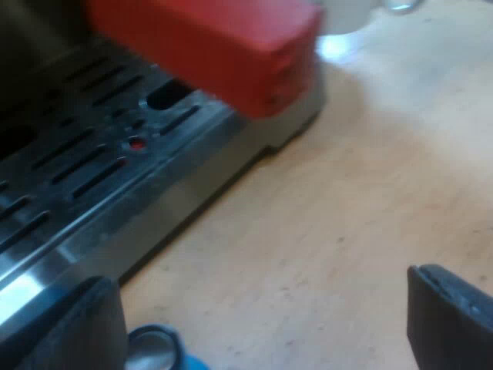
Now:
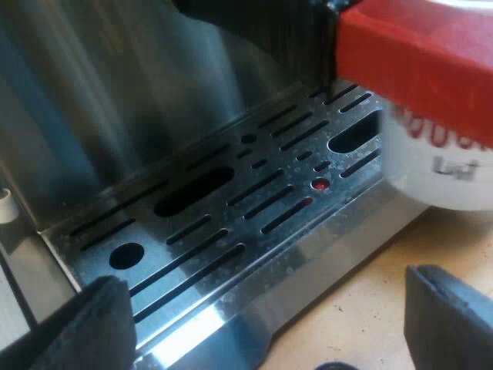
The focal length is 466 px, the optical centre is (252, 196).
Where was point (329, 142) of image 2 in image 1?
[144, 98]
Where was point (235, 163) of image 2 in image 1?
[37, 121]
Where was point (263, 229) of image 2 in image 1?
[72, 193]
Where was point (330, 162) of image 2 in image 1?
[146, 119]
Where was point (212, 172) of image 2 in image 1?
[9, 132]
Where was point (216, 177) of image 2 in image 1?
[14, 138]
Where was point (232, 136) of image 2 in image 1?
[32, 91]
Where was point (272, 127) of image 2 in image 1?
[80, 81]
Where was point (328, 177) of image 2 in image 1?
[145, 136]
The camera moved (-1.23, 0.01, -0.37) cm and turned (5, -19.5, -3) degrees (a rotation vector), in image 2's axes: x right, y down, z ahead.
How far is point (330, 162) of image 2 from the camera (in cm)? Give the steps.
In image 1: (146, 119)
Lens distortion: small
Without the rotation = (146, 119) rotated by (-5, 19.5, 3) degrees = (310, 160)
Shift in x = 310 - 330 = -20 px
Pixels from centre = 310 - 252 = 58 px
Depth = (focal length * move right - pixels from centre * move ahead) / shift = (466 * (-1.23) - 58 * (-0.37)) / (-20) = (-573.18 - (-21.46)) / (-20) = -551.72 / (-20) = 27.6 cm
